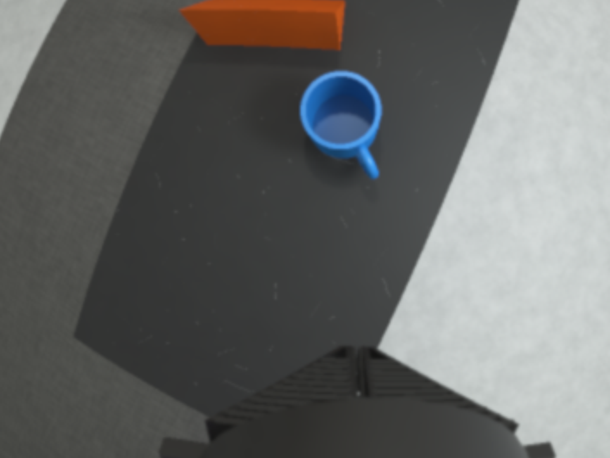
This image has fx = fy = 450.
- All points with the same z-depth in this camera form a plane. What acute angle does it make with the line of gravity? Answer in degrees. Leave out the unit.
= 83
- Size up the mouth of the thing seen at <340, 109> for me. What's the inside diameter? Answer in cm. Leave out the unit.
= 6.6
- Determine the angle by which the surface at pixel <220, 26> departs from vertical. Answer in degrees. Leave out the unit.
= 0
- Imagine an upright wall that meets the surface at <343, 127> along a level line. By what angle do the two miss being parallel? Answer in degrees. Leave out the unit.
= 90
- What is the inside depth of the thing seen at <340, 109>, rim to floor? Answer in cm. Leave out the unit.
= 6.4
